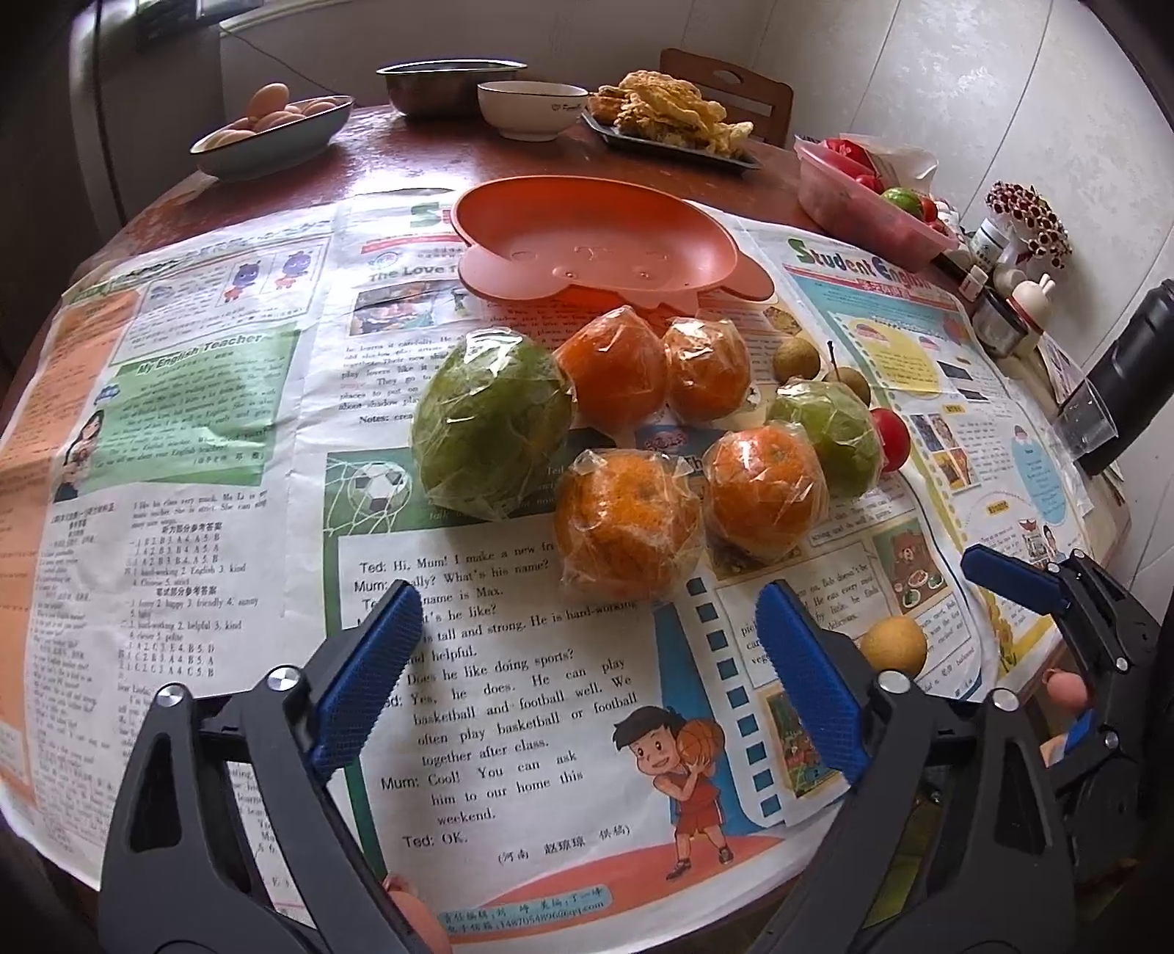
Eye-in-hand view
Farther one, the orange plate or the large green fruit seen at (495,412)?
The orange plate.
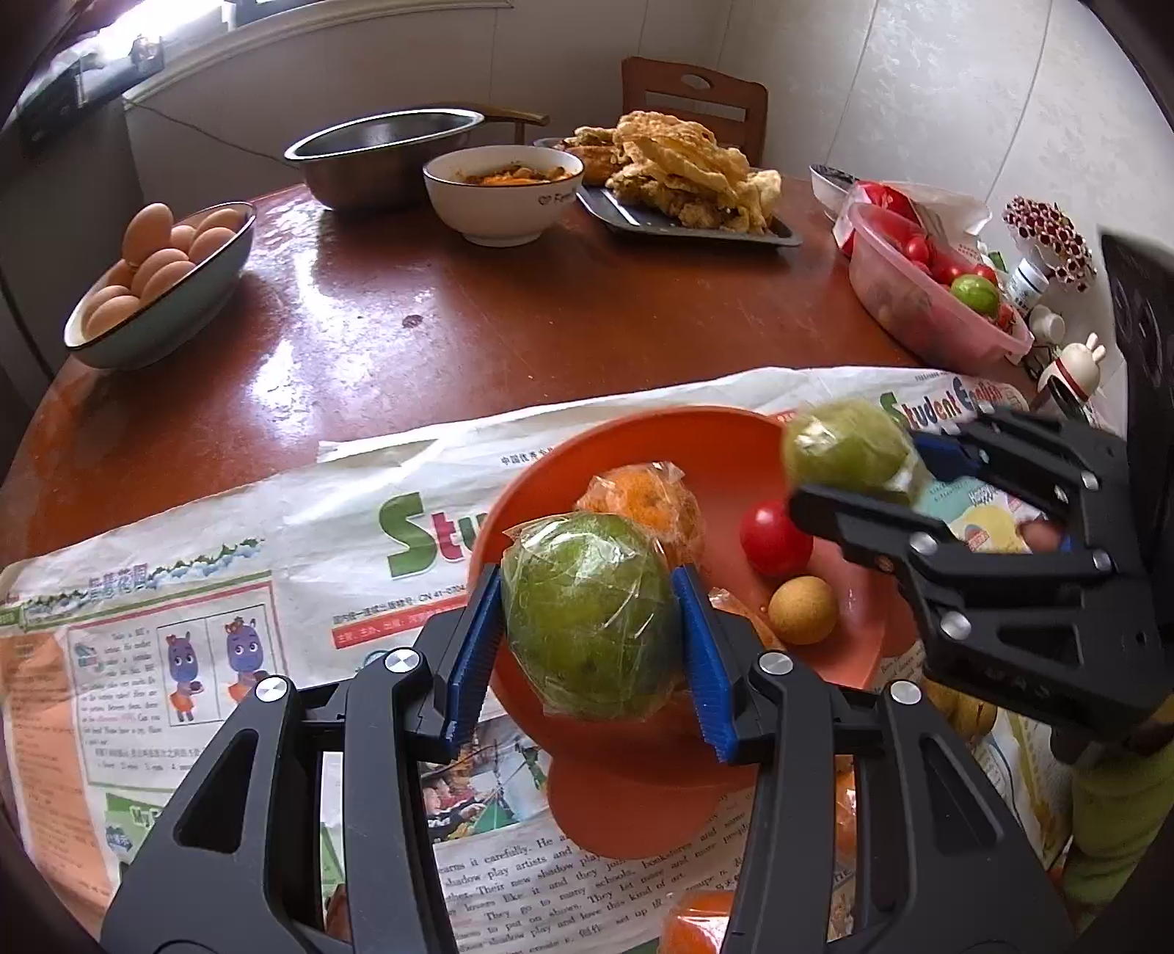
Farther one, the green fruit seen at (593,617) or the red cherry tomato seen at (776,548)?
The red cherry tomato.
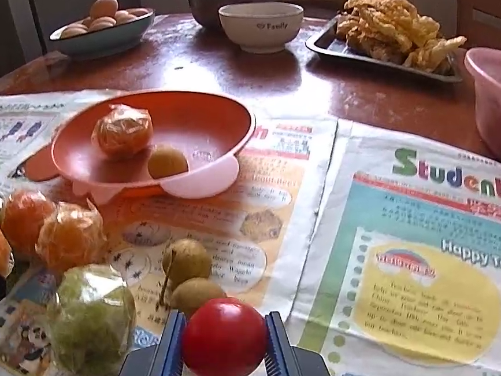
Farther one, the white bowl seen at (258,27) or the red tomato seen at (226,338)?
The white bowl.
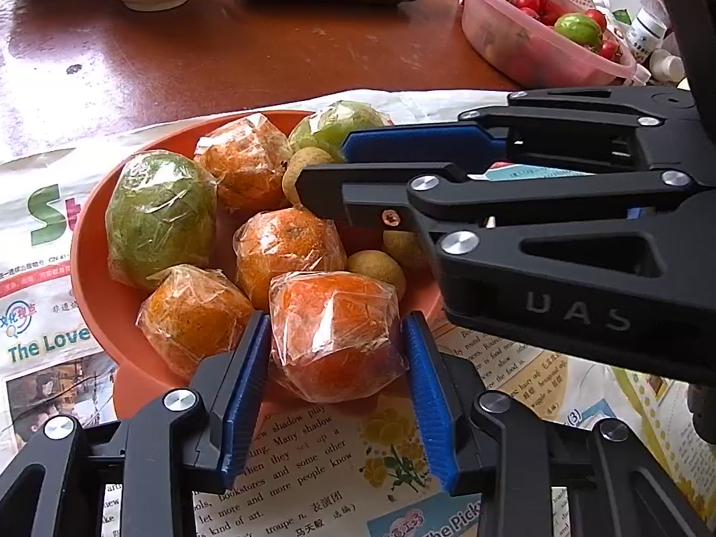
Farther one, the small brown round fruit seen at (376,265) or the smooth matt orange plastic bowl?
The small brown round fruit.
